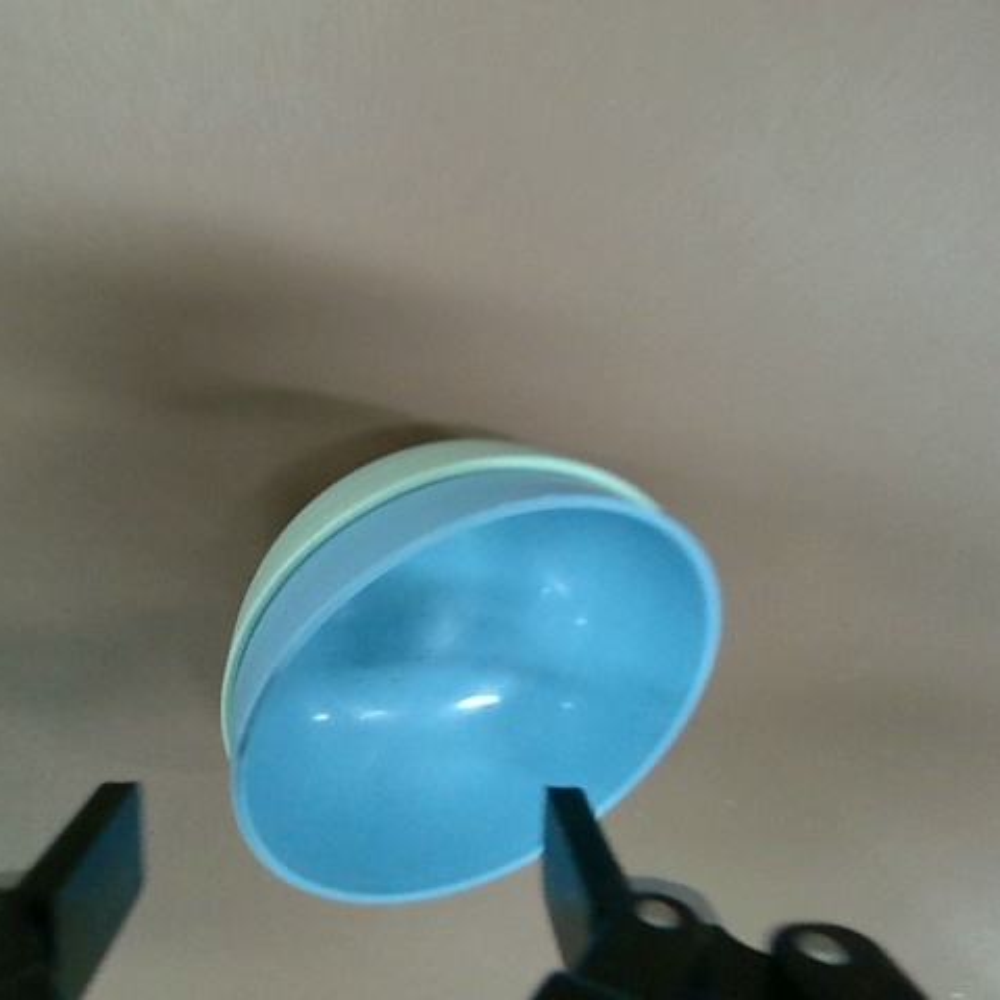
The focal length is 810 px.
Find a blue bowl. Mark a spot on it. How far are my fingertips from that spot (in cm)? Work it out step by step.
Where the fingertips would meet: at (343, 814), depth: about 16.4 cm
Blue bowl: at (501, 636), depth: about 25.9 cm
Ahead = object depth - fingertip depth = 25.9 - 16.4 = 9.5 cm
Right of the fingertips: about 4.5 cm
Down from the fingertips: about -2.1 cm
Straight-line distance = sqrt(ahead^2 + right^2 + down^2) = sqrt(9.5^2 + 4.5^2 + (-2.1)^2) = 10.7 cm
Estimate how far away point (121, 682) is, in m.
0.244
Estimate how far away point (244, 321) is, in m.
0.205
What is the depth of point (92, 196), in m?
0.183
